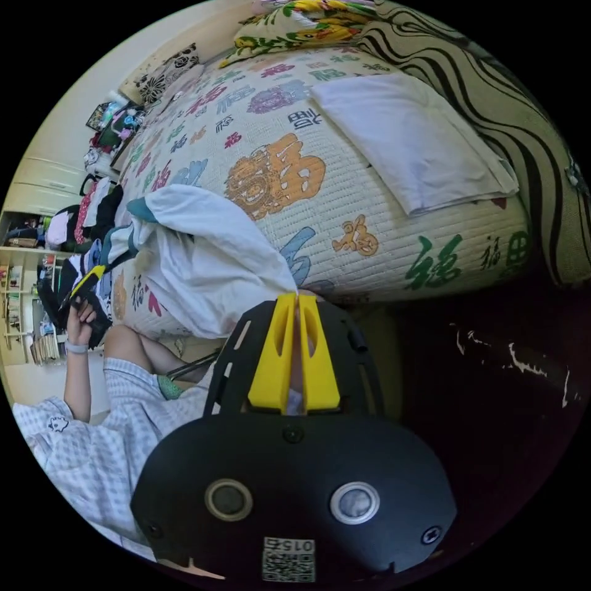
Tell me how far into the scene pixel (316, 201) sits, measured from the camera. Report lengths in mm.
244
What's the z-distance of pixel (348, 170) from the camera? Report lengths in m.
0.230
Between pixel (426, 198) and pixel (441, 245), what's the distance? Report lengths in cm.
7.4
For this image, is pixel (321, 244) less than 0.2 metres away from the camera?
no
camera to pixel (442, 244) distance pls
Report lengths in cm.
20.0
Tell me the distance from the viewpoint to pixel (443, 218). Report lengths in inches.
7.4
